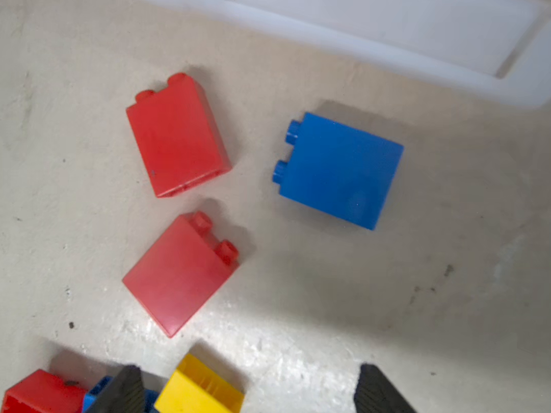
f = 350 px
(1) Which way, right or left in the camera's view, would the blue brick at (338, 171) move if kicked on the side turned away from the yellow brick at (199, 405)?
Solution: Left.
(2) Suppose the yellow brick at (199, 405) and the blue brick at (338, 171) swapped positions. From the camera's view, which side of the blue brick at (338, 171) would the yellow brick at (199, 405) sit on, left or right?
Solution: Right.
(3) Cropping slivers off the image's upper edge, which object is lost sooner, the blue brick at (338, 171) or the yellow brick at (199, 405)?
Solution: The blue brick.
